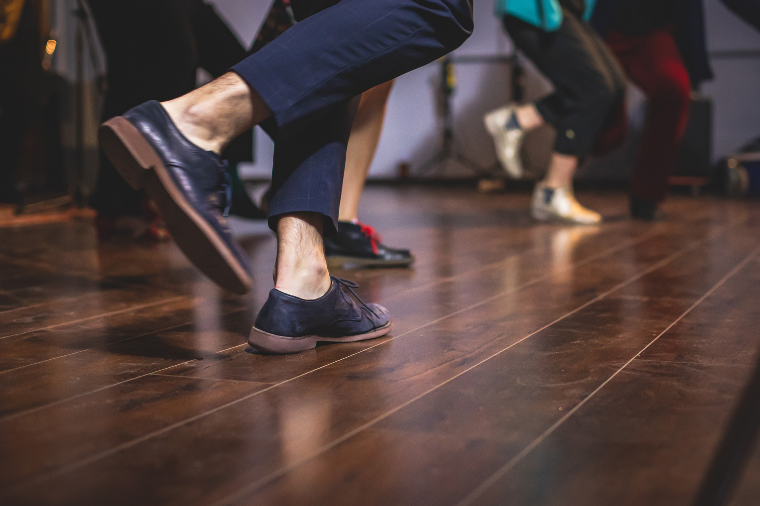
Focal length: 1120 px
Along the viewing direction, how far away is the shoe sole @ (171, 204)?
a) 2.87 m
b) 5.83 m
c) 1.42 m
c
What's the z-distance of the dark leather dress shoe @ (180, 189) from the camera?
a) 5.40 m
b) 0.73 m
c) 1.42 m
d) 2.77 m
c
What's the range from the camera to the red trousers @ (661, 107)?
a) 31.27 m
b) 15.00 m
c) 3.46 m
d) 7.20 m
c
